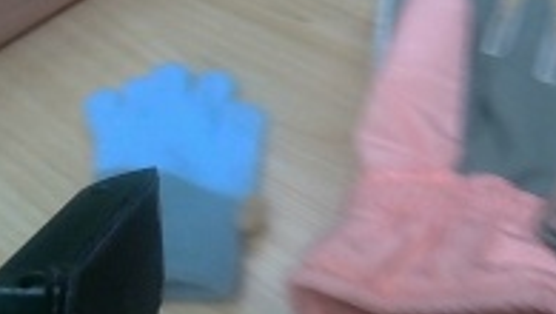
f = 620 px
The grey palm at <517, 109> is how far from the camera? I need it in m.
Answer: 0.25 m.
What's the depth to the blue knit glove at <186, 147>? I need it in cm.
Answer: It's 29 cm away.
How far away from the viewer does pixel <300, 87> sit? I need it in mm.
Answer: Around 319 mm.
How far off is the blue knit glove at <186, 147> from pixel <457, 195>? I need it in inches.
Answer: That's roughly 5 in.
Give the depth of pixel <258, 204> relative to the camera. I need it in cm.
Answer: It's about 27 cm away.
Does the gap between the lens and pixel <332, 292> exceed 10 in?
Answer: no
